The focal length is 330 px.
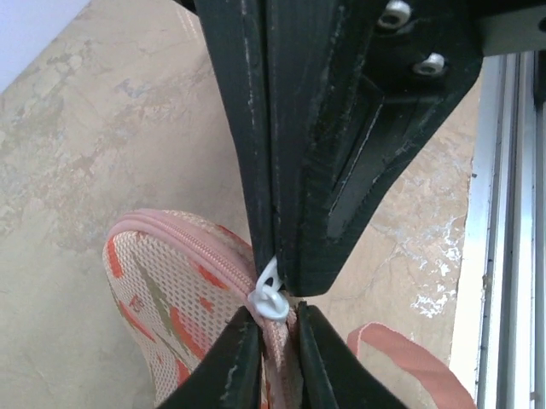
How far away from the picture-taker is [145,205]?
0.372 m

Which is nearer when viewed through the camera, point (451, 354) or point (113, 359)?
point (451, 354)

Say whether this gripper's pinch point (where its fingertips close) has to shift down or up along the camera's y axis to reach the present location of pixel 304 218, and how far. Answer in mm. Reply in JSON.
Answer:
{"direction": "up", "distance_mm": 31}

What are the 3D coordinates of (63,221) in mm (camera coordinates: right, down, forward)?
(-244, 19, 382)

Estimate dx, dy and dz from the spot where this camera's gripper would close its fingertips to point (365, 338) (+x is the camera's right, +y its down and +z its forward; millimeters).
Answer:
(70, 70, 164)

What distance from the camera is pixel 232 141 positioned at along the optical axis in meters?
0.395

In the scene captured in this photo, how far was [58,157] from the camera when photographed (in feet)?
1.442

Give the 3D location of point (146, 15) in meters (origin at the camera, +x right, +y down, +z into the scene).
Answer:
(-0.226, -0.336, 0.583)

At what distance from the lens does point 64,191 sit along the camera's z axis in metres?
0.406

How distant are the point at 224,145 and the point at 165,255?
29.4cm

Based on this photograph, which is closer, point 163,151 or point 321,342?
point 321,342

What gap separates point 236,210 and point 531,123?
12.34 inches

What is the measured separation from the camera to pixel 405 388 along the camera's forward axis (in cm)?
24.2

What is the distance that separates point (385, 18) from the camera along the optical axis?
65mm

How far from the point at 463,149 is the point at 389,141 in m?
0.295

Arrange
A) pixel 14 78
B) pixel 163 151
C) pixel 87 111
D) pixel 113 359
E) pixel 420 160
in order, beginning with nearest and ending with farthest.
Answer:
pixel 113 359, pixel 420 160, pixel 163 151, pixel 87 111, pixel 14 78

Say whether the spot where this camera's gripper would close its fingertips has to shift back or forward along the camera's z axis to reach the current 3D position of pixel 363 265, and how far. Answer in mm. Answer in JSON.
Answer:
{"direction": "forward", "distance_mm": 198}

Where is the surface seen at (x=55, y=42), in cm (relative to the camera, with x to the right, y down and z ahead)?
(-39.7, -29.6, 59.7)

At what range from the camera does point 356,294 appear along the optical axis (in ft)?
0.926

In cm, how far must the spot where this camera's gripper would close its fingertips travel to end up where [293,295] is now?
2.0

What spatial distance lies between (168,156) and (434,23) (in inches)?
14.52

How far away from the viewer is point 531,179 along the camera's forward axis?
1.004ft

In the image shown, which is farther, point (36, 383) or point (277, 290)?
point (36, 383)

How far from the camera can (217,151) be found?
0.391 meters

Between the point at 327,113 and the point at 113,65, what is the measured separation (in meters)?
0.571

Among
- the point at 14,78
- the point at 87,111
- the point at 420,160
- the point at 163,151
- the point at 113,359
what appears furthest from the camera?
the point at 14,78

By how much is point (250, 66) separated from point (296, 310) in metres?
0.061
